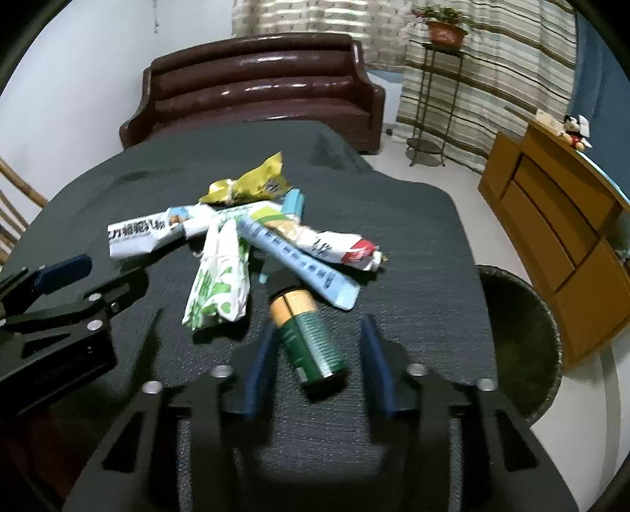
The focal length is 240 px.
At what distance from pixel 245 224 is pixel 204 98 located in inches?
78.90

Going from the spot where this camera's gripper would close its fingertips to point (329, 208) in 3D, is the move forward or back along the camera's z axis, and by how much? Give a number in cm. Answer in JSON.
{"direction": "forward", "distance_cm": 7.5}

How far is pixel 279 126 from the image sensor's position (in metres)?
0.413

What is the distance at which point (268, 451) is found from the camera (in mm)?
89

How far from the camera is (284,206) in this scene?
7.44 inches

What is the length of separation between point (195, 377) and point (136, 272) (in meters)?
0.069

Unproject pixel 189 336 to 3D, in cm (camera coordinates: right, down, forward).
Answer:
(-7.9, 4.3, 12.8)

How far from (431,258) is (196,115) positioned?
2.006 m

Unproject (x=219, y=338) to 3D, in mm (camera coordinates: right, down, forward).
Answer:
(-58, 43, 129)

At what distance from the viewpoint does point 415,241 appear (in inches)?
7.11

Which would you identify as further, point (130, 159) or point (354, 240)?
point (130, 159)

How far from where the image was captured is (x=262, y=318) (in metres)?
0.139

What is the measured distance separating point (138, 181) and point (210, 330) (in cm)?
28.2

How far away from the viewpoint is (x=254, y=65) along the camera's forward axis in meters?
1.389

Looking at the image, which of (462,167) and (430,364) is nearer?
(430,364)

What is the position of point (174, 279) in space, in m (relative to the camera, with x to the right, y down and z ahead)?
(-0.107, 0.010, 0.156)

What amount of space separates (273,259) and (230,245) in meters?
0.030

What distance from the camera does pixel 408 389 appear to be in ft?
0.222

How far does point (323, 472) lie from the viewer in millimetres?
82

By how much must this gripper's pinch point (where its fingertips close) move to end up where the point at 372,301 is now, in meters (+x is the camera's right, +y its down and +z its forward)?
(0.032, -0.014, 0.017)

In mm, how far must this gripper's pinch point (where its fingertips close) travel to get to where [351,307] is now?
25

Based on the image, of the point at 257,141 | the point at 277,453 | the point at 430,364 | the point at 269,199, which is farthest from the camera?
the point at 257,141

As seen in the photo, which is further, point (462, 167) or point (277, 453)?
point (462, 167)

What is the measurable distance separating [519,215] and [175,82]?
2597 mm

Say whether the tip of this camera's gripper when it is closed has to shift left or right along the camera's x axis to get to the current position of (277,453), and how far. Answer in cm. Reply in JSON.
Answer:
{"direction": "left", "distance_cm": 2.1}

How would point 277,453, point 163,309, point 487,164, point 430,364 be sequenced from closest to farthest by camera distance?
point 277,453 < point 430,364 < point 163,309 < point 487,164

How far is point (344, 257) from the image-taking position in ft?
0.470
